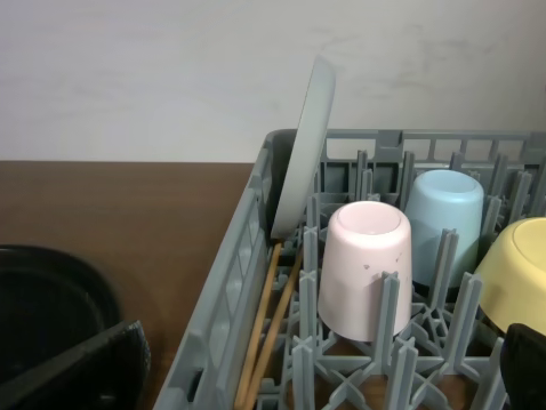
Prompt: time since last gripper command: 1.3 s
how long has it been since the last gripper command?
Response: 1.3 s

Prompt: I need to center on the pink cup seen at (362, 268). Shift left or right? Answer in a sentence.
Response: In this image, the pink cup seen at (362, 268) sits on the gripper's right.

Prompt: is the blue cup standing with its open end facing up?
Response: no, it's upside down.

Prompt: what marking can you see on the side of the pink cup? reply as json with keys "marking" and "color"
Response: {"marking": "small specks", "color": "dark"}

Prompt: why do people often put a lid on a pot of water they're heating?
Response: so it boils faster

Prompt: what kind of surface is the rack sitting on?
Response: a brown tabletop

